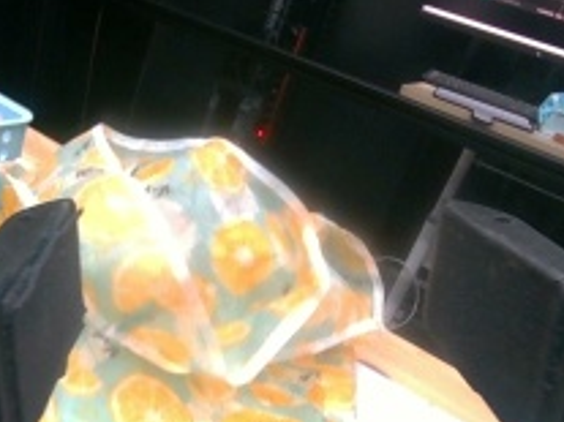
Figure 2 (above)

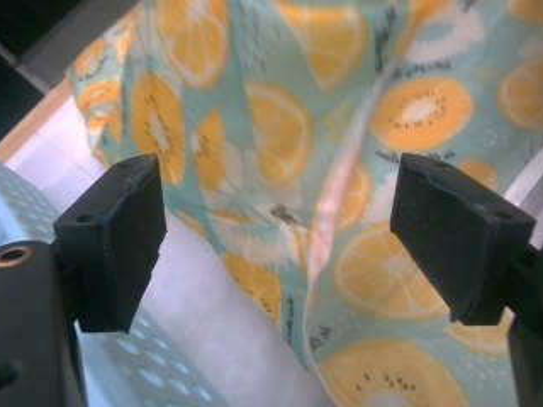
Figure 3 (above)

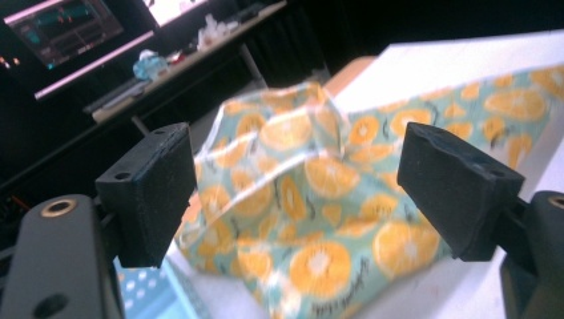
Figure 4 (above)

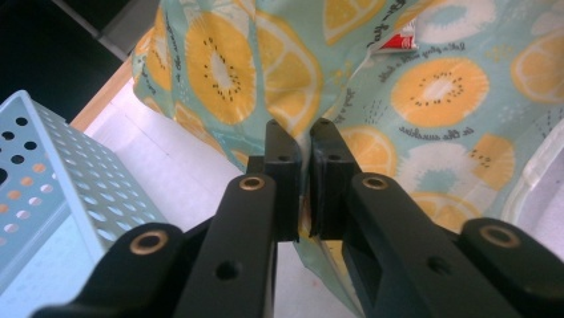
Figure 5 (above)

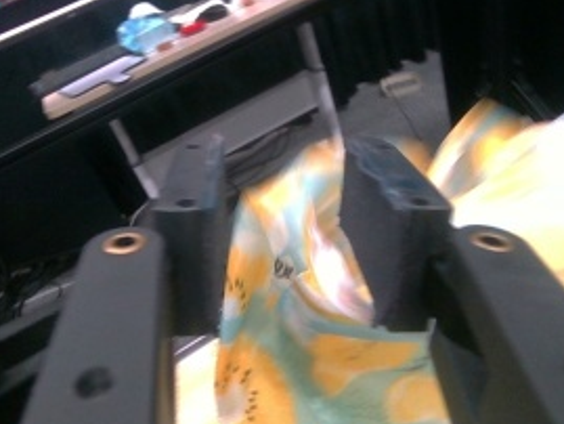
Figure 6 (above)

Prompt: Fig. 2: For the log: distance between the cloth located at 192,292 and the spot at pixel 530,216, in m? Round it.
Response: 1.5m.

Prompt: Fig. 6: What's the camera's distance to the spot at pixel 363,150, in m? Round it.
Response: 0.1m.

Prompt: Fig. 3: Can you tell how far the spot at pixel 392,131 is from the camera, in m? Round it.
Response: 0.2m.

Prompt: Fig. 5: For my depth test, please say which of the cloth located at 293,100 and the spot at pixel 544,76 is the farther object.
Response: The spot at pixel 544,76.

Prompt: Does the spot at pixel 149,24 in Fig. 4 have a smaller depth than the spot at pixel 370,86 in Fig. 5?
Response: Nope.

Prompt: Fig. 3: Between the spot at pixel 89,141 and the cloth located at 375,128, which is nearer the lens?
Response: The cloth located at 375,128.

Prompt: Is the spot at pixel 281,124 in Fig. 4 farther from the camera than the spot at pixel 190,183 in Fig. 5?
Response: Yep.

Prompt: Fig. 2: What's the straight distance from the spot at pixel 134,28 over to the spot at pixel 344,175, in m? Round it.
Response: 0.8m.

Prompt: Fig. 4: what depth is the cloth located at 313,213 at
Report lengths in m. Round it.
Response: 0.3m.

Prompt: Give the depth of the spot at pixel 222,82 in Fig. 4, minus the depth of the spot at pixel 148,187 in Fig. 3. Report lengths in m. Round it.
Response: 1.7m.

